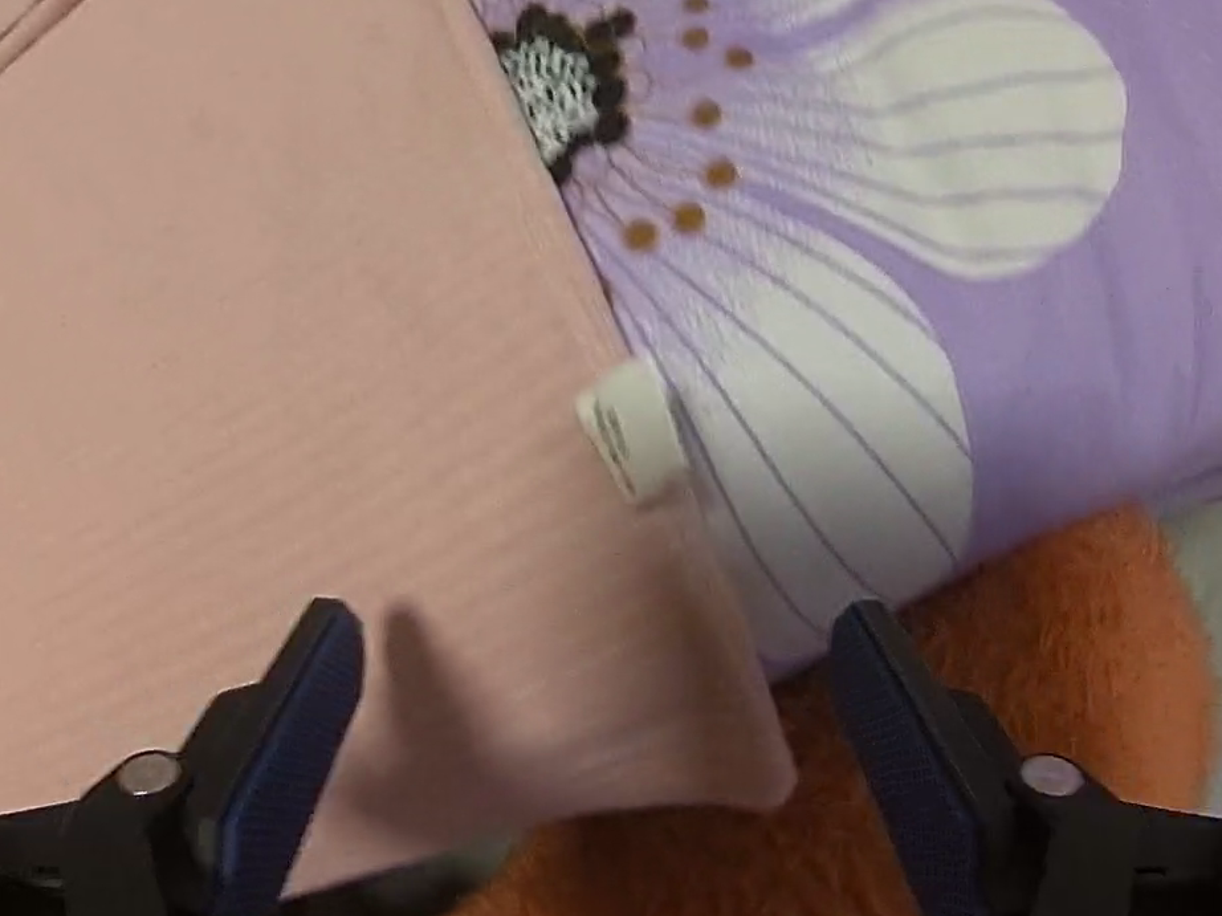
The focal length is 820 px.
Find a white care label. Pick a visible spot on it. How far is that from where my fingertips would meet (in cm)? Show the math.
Where the fingertips would meet: pixel (604, 627), depth ≈ 12.9 cm
White care label: pixel (631, 442), depth ≈ 12.6 cm
Forward = object depth - fingertip depth = 12.6 - 12.9 = -0.3 cm
Right of the fingertips ≈ 0.4 cm
Down from the fingertips ≈ -3.0 cm
Distance = √(forward² + right² + down²) = √((-0.3)² + 0.4² + (-3.0)²) = 3.0 cm
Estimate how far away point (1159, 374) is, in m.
0.124
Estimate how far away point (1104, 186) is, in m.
0.125
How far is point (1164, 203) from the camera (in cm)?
12.2
